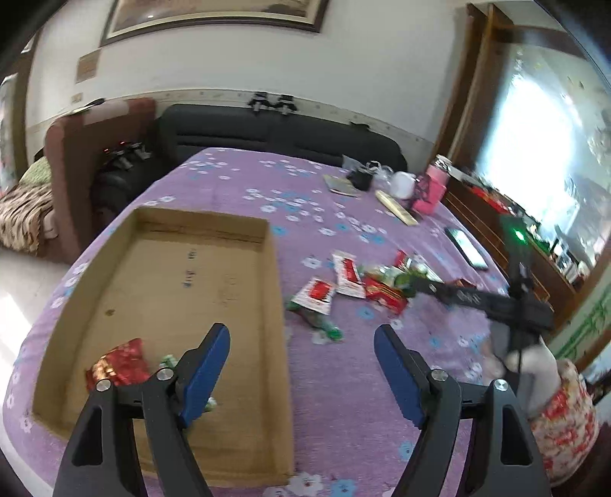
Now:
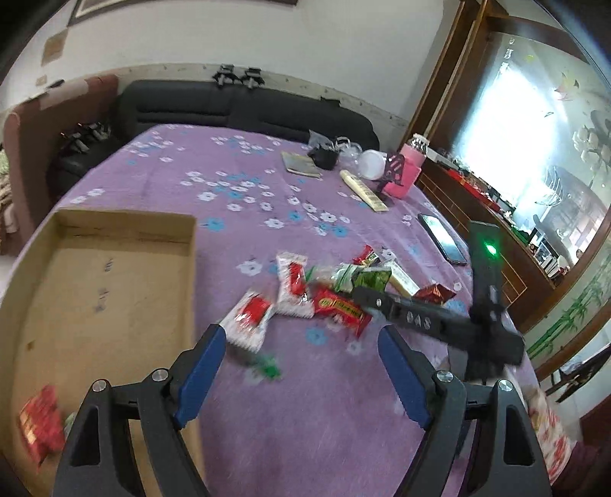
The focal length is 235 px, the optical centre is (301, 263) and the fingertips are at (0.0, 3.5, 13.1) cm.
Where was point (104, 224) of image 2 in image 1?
[184, 222]
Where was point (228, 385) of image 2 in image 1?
[301, 343]
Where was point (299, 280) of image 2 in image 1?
[352, 271]
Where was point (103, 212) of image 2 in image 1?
[187, 211]
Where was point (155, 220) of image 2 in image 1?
[234, 222]
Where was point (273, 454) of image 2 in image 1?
[338, 397]
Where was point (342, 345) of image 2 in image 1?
[386, 320]
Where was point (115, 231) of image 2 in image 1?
[194, 229]
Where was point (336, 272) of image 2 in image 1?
[380, 268]
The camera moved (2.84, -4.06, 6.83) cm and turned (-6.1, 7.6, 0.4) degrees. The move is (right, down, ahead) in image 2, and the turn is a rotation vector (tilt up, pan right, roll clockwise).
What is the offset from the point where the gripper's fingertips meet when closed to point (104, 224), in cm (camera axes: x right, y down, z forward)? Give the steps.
In image 1: (184, 222)
Lens distortion: too large to triangulate
Depth ≈ 19.7 cm
Right of the camera ≈ -22.9 cm
Down from the camera ≈ -4.6 cm
Offset = (right, down, depth) − fingertips = (-22.9, -4.6, 19.7) − (0.0, 3.5, 13.1) = (-22.9, -8.1, 6.6) cm
Would the fingertips close on that exact spot? no
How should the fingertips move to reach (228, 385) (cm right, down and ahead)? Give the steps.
In image 1: (301, 343)
Lens distortion: too large to triangulate
Depth ≈ 16.2 cm
Right of the camera ≈ -5.8 cm
Down from the camera ≈ 9.6 cm
Offset = (right, down, depth) − fingertips = (-5.8, 9.6, 16.2) − (0.0, 3.5, 13.1) = (-5.8, 6.1, 3.1) cm
Would the fingertips close on that exact spot? no
